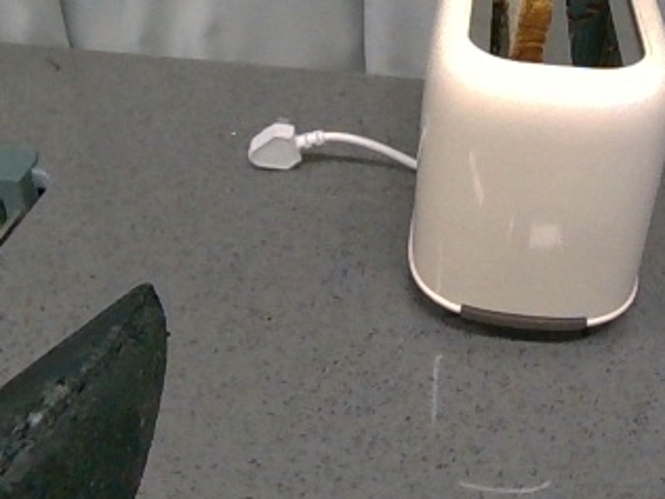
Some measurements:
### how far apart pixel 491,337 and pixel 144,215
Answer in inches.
9.8 inches

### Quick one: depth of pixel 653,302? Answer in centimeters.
50.3 centimeters

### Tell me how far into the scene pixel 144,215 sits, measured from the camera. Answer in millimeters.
582 millimeters

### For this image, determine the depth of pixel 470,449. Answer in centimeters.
42.7 centimeters

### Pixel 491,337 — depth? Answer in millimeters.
482 millimeters

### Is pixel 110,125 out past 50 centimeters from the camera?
yes

